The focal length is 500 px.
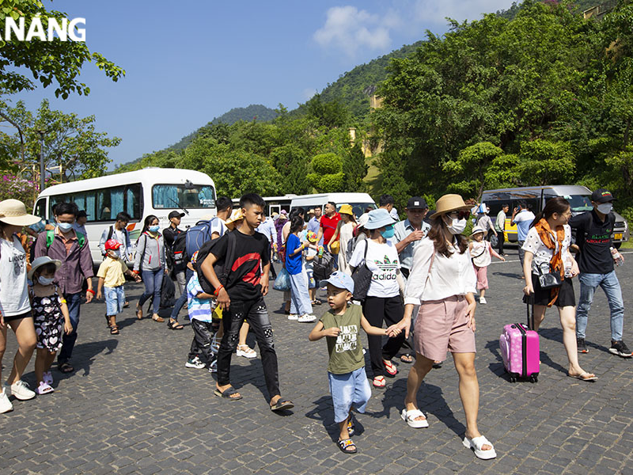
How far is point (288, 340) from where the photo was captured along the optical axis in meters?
7.10

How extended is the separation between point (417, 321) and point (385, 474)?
45.4 inches

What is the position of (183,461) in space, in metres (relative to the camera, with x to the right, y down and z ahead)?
(-0.96, 1.62, 3.63)

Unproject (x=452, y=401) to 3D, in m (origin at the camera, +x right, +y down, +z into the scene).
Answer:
(1.26, 1.51, 4.64)

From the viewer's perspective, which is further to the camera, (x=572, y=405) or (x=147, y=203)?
(x=147, y=203)

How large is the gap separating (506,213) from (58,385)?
720 inches

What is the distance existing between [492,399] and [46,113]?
115 ft

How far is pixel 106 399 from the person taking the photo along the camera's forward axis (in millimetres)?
4962

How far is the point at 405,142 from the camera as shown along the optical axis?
118ft

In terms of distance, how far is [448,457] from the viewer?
3.62m

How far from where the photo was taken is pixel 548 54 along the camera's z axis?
33236mm

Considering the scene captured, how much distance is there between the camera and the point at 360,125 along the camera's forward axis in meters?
73.9

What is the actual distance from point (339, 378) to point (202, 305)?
2.67 metres

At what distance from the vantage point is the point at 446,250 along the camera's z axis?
3.85m

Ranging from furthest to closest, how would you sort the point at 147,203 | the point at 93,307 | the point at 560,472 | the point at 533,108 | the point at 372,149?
the point at 372,149, the point at 533,108, the point at 147,203, the point at 93,307, the point at 560,472

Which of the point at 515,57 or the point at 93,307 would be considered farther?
the point at 515,57

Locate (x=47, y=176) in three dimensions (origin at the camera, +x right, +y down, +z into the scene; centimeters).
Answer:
(-1705, -383, 3184)

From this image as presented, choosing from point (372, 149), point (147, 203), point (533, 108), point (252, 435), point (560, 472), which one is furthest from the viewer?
point (372, 149)

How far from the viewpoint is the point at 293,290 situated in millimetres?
8382

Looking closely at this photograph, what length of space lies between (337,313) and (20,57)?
8.20 m

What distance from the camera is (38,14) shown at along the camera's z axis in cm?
822

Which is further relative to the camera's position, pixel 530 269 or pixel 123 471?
pixel 530 269

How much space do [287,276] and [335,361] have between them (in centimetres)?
479
